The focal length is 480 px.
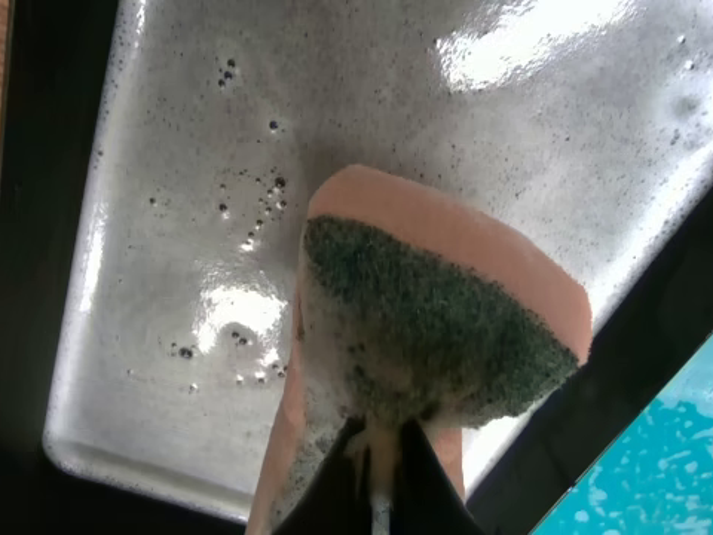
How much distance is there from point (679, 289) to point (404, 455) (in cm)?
11.5

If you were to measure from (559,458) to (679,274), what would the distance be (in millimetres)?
74

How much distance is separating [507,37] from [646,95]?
0.143ft

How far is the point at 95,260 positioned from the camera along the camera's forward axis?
0.17 meters

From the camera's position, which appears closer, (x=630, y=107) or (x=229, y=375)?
(x=630, y=107)

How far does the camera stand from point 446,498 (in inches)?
2.46

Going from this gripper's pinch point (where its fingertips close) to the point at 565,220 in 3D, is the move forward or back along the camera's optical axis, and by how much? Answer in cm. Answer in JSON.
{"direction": "forward", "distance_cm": 5.6}

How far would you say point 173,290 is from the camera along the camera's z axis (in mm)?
172

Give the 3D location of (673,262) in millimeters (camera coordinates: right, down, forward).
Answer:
(100, -2, 146)

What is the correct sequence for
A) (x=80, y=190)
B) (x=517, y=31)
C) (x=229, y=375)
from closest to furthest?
(x=517, y=31), (x=80, y=190), (x=229, y=375)

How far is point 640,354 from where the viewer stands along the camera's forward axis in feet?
0.48

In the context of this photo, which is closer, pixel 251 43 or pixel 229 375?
pixel 251 43

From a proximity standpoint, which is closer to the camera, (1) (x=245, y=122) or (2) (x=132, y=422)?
(1) (x=245, y=122)

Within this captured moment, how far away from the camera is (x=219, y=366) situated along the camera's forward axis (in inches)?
7.32

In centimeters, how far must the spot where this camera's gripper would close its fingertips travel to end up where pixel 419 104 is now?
9.3

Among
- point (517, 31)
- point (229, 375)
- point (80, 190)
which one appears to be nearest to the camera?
point (517, 31)

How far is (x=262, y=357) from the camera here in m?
0.18

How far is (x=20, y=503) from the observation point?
19.2 centimetres

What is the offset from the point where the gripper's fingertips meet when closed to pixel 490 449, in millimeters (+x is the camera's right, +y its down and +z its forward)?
(51, 41, 100)

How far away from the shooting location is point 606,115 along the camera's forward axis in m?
0.14

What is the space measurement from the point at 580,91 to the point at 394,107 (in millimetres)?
53

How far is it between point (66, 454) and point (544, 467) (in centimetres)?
19.4

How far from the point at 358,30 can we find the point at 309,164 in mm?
40

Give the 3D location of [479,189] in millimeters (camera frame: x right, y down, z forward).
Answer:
(38, -24, 148)

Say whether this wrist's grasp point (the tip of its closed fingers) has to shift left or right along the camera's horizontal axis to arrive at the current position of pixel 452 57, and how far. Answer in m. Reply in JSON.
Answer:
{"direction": "right", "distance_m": 0.023}

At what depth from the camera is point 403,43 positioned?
0.13 m

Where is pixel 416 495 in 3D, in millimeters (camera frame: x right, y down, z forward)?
(8, 30, 63)
